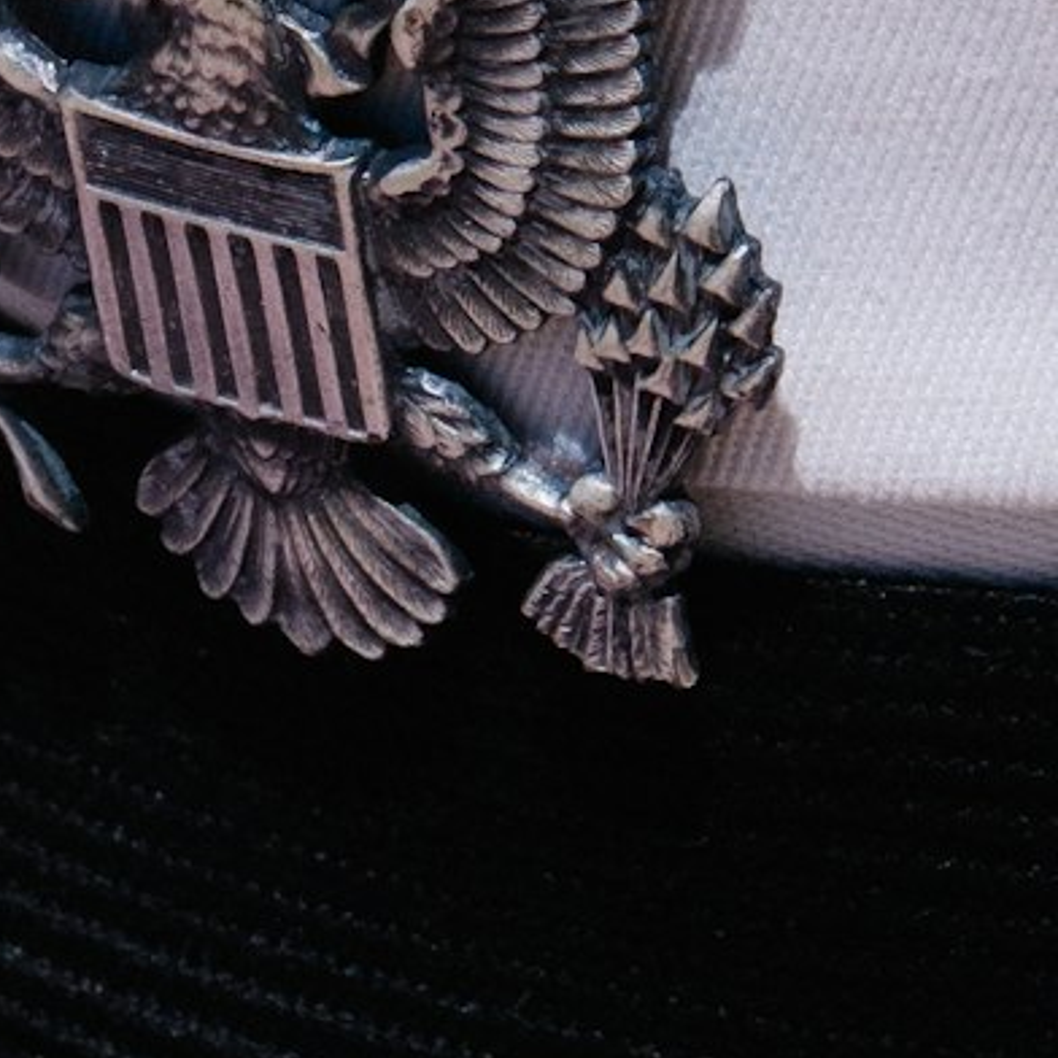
In this picture, how far from the camera is the cap badge? Tell me briefly.
Answer: Roughly 315 mm from the viewpoint.
What's the biggest dimension of the striped shield on insignia? Tell me briefly.
Answer: About 21 mm.
Find the true width of the striped shield on insignia. Tell me briefly.
Answer: Maybe 15 mm.
Could you estimate how far the striped shield on insignia is from the camera? Answer in a sentence.
Answer: That's 322 mm.
